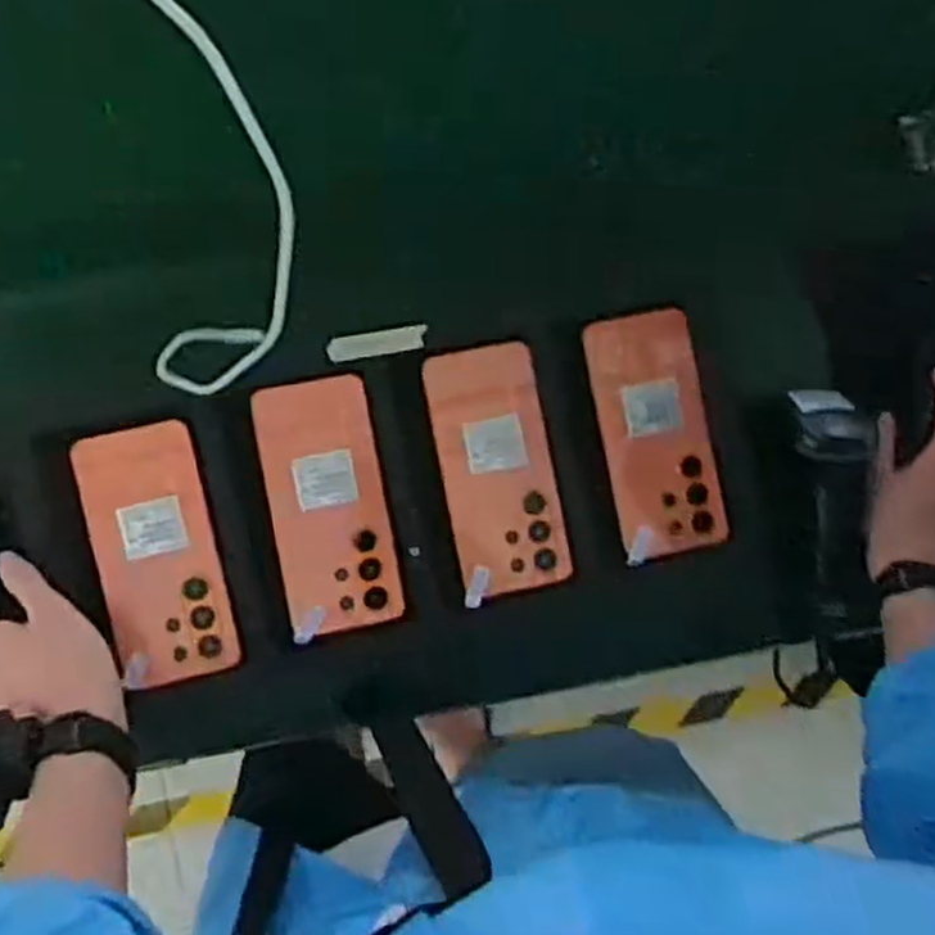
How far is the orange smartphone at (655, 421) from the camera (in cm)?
70.6
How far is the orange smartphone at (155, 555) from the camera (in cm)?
66.8
